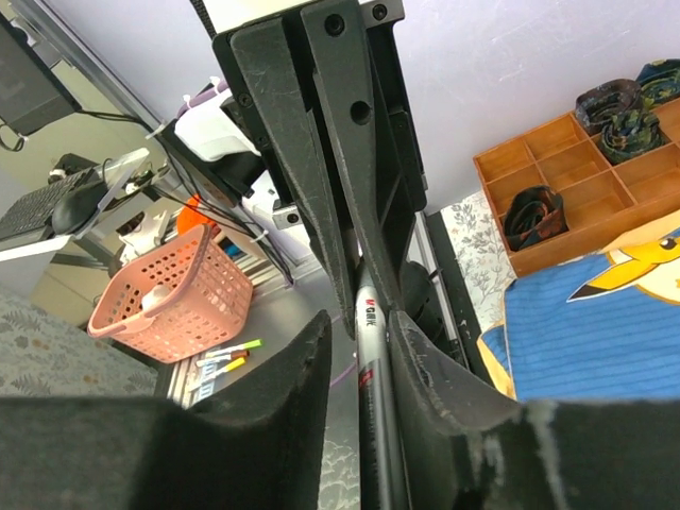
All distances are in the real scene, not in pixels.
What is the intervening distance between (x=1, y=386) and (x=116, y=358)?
0.592m

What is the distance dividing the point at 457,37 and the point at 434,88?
83mm

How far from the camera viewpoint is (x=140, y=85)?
72.1 centimetres

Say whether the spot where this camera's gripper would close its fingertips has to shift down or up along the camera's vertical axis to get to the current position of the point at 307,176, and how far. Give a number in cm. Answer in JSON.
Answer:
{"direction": "up", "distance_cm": 5.0}

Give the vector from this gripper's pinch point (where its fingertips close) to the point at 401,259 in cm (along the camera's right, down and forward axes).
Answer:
(1.8, -1.8, 4.3)

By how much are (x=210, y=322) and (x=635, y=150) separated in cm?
74.9

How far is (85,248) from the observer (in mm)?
2775

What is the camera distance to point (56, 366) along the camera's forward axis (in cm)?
208.9

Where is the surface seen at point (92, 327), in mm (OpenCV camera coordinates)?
(-473, 140, 900)

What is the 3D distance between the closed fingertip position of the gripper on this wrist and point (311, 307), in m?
0.714

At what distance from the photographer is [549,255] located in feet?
1.979

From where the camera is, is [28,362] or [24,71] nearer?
[24,71]

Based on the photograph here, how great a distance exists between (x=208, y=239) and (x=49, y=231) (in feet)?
0.843

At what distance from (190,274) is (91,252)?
233.7cm

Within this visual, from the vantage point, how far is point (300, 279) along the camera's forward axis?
0.932 meters

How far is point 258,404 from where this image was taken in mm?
71

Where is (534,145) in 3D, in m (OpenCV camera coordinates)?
(0.331, -0.187, 0.762)

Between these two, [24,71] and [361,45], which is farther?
[24,71]

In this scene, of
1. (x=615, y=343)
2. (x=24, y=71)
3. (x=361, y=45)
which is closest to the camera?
(x=361, y=45)

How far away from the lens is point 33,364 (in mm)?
1993

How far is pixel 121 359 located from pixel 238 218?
190.9cm

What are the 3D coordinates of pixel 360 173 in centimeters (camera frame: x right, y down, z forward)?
(0.8, -3.0, 17.0)

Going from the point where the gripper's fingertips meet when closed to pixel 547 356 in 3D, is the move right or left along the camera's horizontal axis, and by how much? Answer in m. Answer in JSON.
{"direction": "right", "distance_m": 0.238}

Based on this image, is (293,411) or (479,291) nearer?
(293,411)

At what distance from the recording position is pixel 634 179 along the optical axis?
61.3 cm

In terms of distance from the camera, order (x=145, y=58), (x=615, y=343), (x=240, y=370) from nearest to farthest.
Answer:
(x=615, y=343) < (x=145, y=58) < (x=240, y=370)

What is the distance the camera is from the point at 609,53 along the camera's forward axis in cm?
70.7
